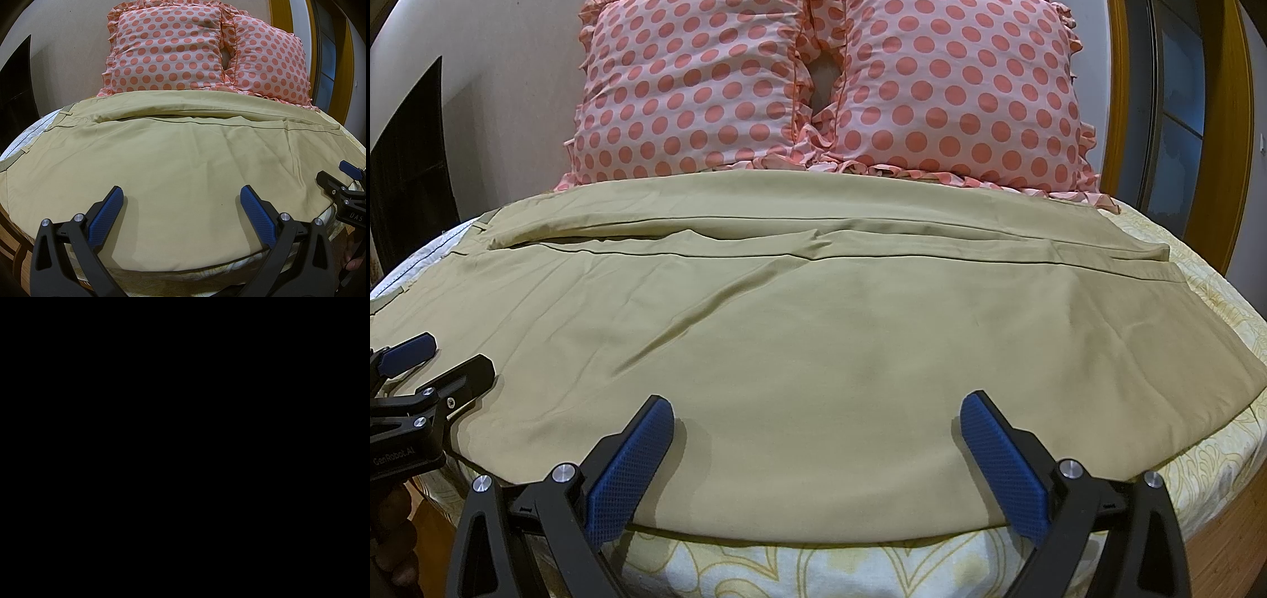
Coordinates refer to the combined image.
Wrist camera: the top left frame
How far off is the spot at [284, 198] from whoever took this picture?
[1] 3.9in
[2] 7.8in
1
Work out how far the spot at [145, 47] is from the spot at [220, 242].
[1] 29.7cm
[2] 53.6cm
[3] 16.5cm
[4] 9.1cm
2
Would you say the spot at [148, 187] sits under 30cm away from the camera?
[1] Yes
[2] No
1
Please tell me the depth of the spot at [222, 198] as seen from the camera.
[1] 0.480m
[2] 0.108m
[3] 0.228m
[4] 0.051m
2
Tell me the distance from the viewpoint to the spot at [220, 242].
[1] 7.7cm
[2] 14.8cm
1
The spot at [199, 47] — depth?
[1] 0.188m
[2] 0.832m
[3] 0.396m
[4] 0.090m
3
